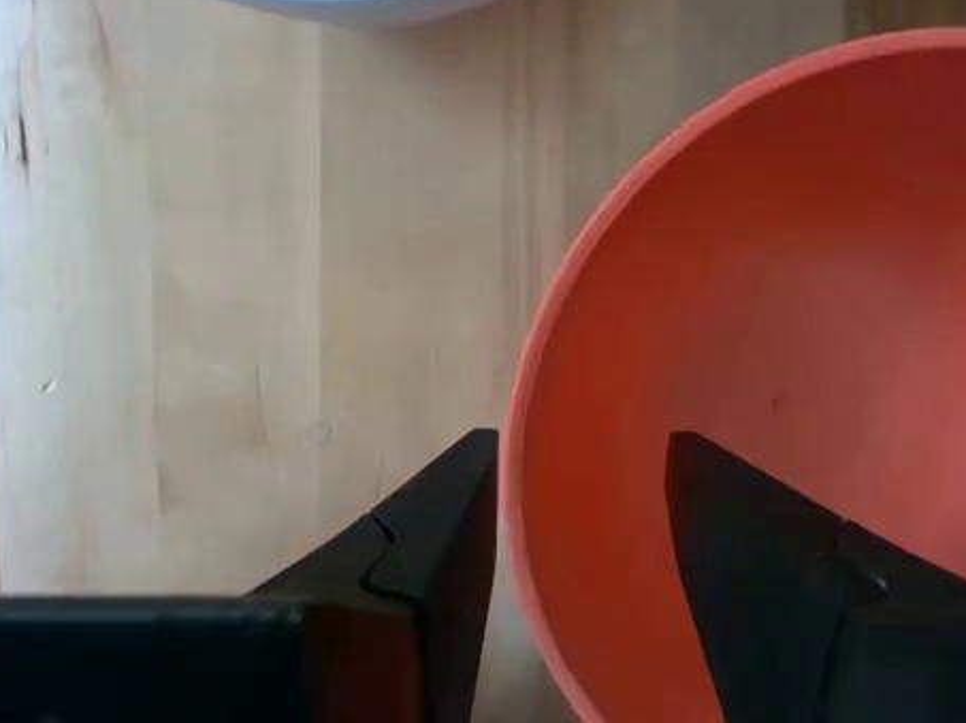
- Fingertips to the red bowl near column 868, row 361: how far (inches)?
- About 4.2 inches.
